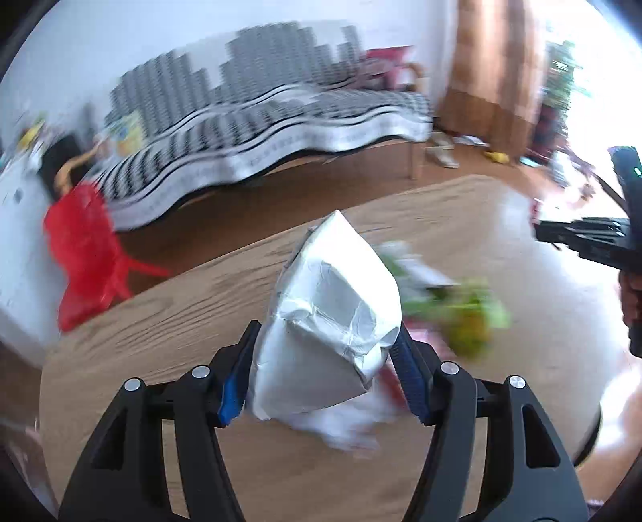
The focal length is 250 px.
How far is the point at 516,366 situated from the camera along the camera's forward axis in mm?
209

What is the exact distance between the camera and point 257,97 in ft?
3.413

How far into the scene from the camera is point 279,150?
31.82 inches

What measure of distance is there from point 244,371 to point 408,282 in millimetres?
199

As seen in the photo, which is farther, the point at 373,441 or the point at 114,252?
the point at 114,252

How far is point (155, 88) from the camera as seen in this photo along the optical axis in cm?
81.4

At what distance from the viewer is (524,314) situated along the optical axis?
0.826ft

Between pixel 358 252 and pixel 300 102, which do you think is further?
pixel 300 102

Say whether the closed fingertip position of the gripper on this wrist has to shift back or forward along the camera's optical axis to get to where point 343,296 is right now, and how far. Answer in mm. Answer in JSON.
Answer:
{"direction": "back", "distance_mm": 44}

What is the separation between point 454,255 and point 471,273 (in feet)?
0.129

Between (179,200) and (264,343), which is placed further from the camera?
(179,200)

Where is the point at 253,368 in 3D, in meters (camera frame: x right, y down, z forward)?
(-0.025, 0.039, 0.082)

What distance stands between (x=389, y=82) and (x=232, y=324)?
1169 mm

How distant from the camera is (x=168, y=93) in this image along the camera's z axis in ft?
2.810

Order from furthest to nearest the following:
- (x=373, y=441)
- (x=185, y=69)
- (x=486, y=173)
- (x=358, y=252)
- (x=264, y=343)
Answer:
(x=486, y=173) → (x=185, y=69) → (x=373, y=441) → (x=358, y=252) → (x=264, y=343)

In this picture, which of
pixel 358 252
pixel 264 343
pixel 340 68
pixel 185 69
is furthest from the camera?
pixel 340 68

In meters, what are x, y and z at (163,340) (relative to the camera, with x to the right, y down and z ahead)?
(-0.215, 0.109, 0.273)

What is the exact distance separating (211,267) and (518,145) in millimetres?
2151

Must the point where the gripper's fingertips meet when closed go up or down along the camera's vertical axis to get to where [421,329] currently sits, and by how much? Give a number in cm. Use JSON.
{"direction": "down", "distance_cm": 3.4}

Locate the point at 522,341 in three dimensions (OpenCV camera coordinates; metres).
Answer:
(0.258, 0.104, 0.228)

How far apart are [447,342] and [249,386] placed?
0.224 m

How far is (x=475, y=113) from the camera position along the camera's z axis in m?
1.504

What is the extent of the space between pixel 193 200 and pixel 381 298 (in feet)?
2.901

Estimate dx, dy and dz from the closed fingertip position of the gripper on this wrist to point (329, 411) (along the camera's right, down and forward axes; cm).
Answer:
(0.6, 8.3, 3.7)

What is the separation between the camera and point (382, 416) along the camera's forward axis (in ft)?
0.595

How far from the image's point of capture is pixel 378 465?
17.1 cm

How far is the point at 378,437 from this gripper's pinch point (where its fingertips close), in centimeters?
15.9
